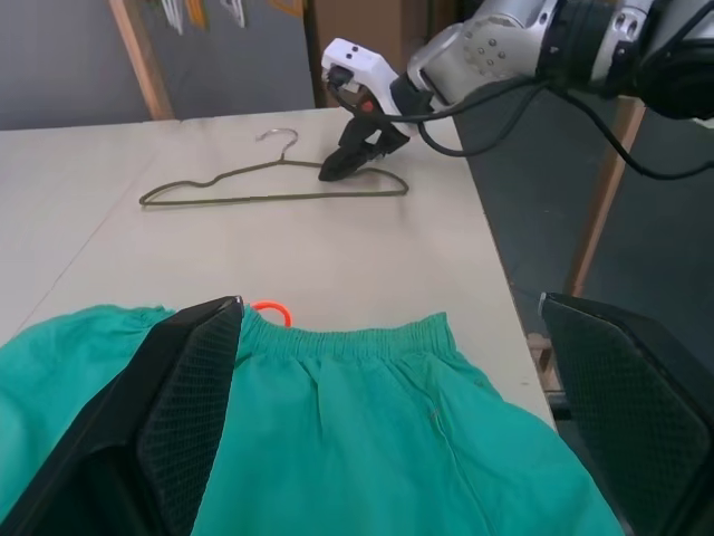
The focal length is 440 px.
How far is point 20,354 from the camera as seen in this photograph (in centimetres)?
25.8

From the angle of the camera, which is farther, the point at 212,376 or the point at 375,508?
the point at 375,508

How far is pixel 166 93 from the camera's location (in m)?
0.663

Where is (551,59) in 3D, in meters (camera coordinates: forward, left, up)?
(0.312, -0.140, 0.151)

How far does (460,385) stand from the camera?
0.236 metres

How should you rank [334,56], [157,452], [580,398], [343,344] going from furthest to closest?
[334,56] → [343,344] → [580,398] → [157,452]

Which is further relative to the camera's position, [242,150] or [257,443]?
[242,150]

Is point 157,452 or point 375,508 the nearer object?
point 157,452

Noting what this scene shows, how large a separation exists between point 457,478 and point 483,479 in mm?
12

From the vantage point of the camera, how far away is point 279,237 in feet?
1.326

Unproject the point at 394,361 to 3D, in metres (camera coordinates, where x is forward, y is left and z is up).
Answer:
(0.268, -0.023, -0.056)

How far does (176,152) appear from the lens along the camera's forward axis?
553mm

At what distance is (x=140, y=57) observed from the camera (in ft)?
1.984

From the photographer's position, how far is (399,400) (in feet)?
0.808

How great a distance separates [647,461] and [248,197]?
0.436 metres

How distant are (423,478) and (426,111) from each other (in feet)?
1.008

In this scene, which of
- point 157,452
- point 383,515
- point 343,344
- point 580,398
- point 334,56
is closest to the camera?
point 157,452

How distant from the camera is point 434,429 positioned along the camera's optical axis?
0.230 metres

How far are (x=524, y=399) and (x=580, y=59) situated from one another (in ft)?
0.769

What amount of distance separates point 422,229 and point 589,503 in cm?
25.6

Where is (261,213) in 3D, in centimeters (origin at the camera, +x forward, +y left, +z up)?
(43.4, 9.4, 5.5)

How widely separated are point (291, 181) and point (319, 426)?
30.4cm

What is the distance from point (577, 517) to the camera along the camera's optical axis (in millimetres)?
184
